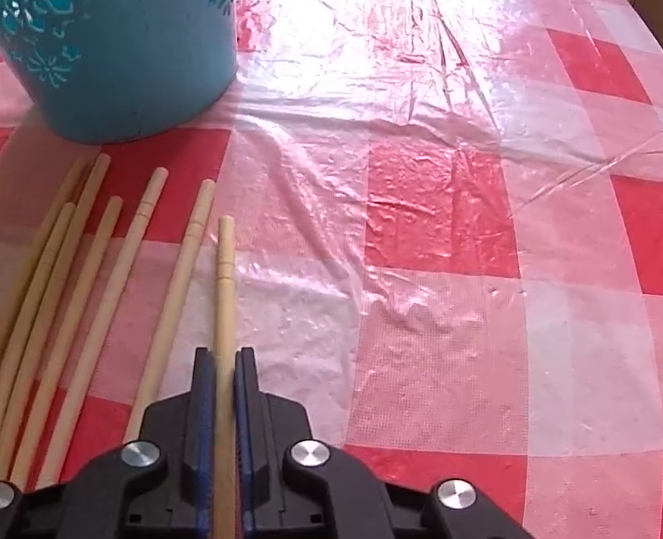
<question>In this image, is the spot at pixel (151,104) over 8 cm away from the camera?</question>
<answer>yes</answer>
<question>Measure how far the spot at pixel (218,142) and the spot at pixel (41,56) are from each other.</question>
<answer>7.8 cm</answer>
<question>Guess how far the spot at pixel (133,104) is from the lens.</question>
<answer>15.9 cm</answer>
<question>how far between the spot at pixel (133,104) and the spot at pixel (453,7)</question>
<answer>19.1 cm</answer>
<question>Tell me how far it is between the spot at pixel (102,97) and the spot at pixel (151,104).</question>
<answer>2.0 cm</answer>
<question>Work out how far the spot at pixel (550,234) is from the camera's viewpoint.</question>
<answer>16.0 cm</answer>
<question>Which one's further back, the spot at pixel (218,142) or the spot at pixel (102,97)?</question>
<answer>the spot at pixel (218,142)</answer>
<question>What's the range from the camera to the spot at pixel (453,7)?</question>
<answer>23.5 cm</answer>
